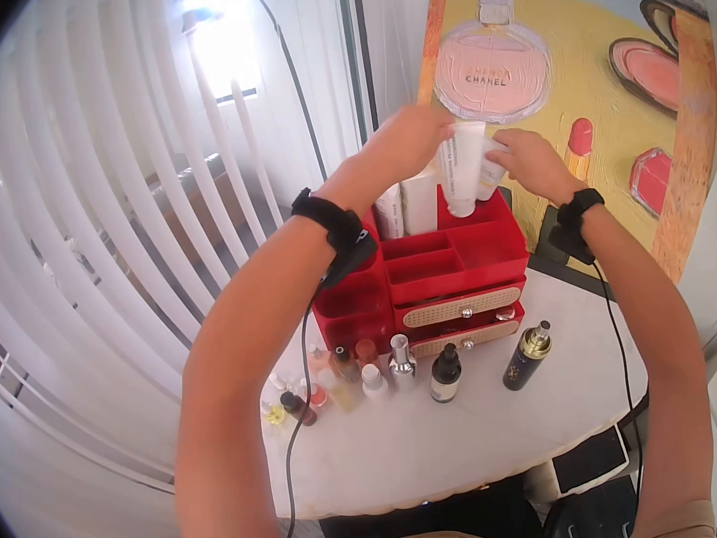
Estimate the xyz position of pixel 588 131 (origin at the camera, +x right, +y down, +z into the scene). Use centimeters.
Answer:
(62.8, -40.2, 59.0)

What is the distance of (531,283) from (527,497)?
1.770 feet

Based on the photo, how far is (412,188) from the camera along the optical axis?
428mm

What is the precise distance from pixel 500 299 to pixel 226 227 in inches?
25.55

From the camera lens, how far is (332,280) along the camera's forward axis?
0.297 metres

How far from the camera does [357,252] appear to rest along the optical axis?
29.9cm

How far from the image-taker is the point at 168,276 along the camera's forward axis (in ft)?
2.279

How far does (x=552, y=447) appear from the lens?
13.59 inches

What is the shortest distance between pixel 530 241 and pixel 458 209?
51.3 centimetres

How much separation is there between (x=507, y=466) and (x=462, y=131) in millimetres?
495

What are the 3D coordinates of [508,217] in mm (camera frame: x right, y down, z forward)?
(240, -86, 435)

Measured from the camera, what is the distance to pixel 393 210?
17.36 inches

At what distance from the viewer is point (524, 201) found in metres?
0.770

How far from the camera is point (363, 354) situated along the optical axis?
437mm

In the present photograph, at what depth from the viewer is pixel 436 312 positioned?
1.435 feet

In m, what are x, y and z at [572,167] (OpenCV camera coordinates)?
(0.589, -0.298, 0.649)

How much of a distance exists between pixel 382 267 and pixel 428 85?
769 mm
